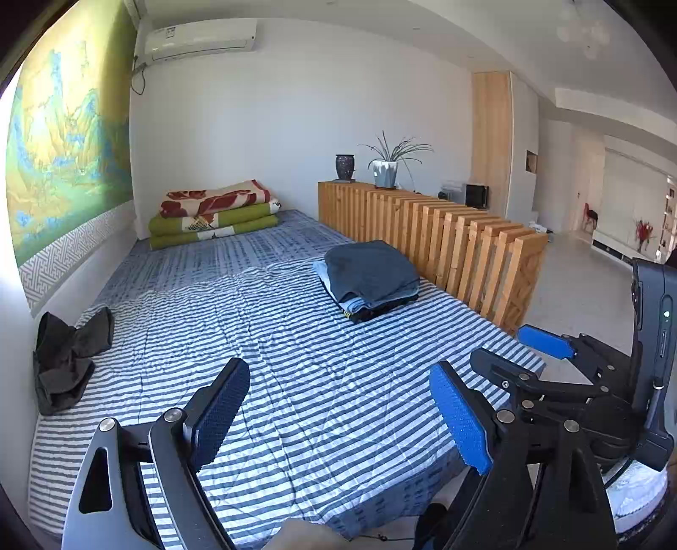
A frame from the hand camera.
distance from camera to pixel column 554, row 300?
Roughly 5.4 ft from the viewpoint.
Which has the lower depth value, pixel column 346, row 488 or pixel column 417, row 501?
Pixel column 346, row 488 is in front.
What's the range from the camera to pixel column 386, row 97?
I'd estimate 6.4 ft.
So how far is pixel column 238, row 197 from pixel column 463, row 253?
It's about 4.3 ft.
